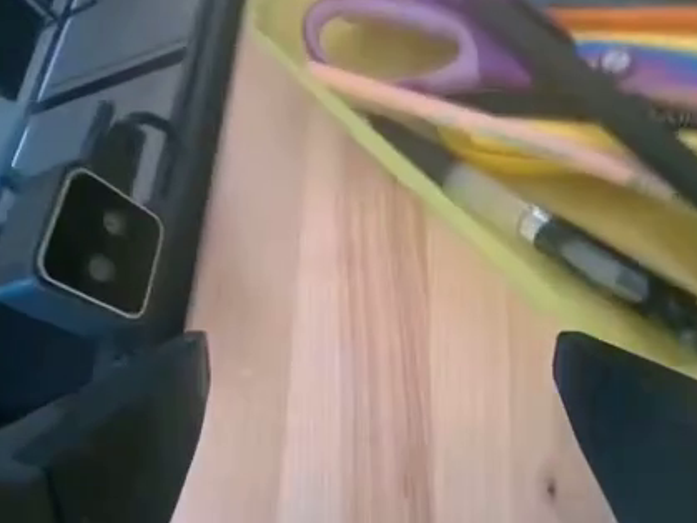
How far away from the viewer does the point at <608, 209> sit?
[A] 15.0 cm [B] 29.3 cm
[A] 15.0 cm
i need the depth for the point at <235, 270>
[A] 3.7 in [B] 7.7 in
[B] 7.7 in
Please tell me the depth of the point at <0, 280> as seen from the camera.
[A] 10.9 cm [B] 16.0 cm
[B] 16.0 cm
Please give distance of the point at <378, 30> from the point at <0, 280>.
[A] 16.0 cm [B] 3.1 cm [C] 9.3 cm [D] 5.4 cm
[A] 16.0 cm
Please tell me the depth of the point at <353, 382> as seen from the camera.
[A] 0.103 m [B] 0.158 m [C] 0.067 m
[B] 0.158 m
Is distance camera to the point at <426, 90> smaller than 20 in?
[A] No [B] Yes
[B] Yes
